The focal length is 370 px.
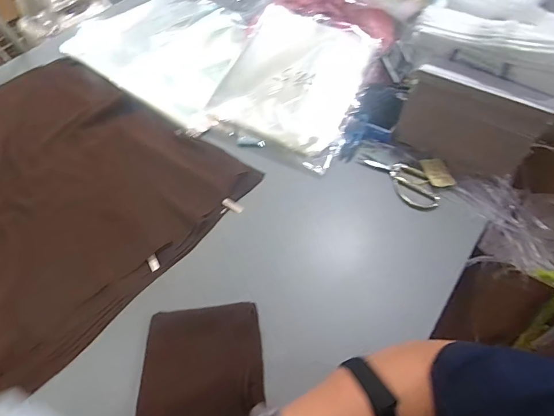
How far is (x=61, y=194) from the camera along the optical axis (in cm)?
65.5

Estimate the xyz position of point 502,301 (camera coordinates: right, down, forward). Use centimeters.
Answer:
(43.4, 17.7, 76.9)

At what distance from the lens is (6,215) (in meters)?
0.636

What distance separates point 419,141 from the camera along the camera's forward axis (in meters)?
0.739

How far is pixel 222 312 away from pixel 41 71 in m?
0.808

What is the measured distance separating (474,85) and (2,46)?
154.7 centimetres

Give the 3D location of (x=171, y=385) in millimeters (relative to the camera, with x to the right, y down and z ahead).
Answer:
(-139, 229, 509)

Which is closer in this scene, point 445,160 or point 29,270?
point 29,270

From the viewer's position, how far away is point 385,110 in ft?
2.368

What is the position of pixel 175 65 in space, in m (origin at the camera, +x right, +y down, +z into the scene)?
(-0.263, -0.372, 0.929)

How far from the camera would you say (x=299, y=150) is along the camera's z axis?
0.710m

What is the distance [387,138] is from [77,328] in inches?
24.03

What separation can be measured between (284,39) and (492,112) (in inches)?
17.47

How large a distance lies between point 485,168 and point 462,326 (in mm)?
386

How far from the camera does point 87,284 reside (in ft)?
1.896

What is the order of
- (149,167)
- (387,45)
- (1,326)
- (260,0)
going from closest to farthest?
(1,326), (149,167), (387,45), (260,0)

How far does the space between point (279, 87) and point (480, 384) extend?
63.0 cm

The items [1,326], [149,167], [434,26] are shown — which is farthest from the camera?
[149,167]

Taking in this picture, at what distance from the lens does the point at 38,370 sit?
51.1 cm

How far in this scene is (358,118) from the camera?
2.387 feet

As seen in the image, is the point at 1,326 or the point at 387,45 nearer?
the point at 1,326

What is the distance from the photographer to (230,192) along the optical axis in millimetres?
669

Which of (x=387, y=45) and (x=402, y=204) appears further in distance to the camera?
(x=387, y=45)
